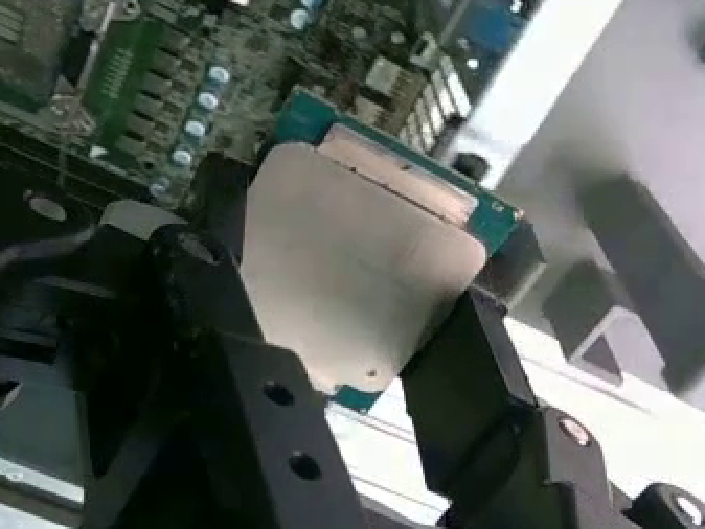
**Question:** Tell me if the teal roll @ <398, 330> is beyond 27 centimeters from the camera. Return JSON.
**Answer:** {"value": null}

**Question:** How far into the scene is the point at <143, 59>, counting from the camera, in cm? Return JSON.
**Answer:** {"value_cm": 35.1}

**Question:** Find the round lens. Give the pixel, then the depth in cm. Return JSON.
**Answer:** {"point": null, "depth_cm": null}

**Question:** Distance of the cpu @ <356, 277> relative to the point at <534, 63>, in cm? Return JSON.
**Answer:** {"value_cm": 8.5}

